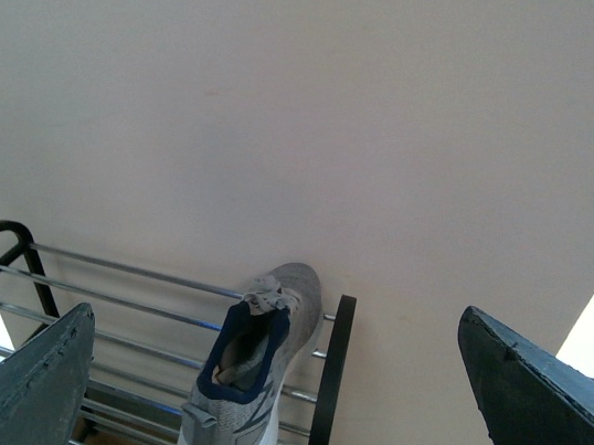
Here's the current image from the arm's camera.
Prompt: How far am I from the grey sneaker, measured at the fingertips in cm? Digits only.
Response: 31.6

